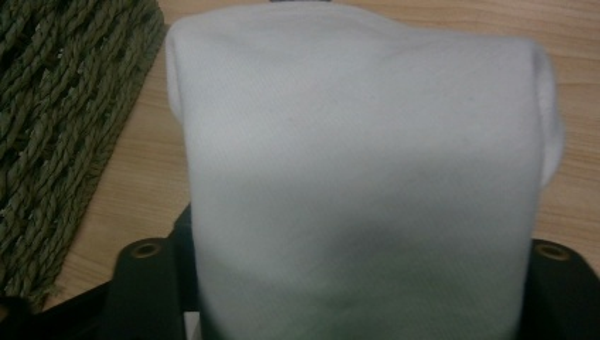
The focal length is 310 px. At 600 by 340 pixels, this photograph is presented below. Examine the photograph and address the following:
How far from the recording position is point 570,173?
129mm

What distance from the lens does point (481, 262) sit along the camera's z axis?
53mm

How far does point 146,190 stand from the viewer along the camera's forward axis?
0.13 meters

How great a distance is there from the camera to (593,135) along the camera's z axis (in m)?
0.13

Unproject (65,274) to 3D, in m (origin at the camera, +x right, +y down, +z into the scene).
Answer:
(-0.095, 0.043, 0.125)

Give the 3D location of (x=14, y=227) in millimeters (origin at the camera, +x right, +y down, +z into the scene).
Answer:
(-96, 19, 103)

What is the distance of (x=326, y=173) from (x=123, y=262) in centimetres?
5.1

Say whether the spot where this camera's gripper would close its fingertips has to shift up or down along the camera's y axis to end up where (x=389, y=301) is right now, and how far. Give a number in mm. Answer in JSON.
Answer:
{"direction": "down", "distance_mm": 18}

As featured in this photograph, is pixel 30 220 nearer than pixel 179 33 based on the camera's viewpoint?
No

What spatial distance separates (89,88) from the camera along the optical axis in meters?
0.12

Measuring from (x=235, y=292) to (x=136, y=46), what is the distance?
12.9 cm

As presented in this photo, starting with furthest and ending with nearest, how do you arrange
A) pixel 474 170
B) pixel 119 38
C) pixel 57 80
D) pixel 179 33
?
pixel 119 38 → pixel 57 80 → pixel 179 33 → pixel 474 170

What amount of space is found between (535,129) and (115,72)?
0.483ft

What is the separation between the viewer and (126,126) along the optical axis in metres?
0.14

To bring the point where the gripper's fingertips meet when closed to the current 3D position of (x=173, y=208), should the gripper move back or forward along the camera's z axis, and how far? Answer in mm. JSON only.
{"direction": "forward", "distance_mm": 19}

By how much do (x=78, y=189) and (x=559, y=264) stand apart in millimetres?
160

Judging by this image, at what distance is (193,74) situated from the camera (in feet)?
0.21

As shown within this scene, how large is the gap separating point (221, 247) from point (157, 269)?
0.02m

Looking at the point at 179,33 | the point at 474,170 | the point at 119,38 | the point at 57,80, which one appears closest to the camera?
the point at 474,170

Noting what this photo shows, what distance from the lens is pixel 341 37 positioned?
0.210 ft

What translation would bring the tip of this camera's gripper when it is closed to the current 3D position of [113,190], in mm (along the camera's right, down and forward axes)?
(-91, 3, 23)

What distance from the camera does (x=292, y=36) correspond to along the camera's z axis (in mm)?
67

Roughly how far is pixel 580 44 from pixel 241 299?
191 mm

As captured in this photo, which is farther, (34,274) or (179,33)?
(34,274)

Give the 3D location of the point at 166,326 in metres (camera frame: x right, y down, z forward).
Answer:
(-0.024, 0.028, 0.054)

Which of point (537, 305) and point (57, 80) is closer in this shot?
point (537, 305)

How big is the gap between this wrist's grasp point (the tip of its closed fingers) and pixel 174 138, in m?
0.07
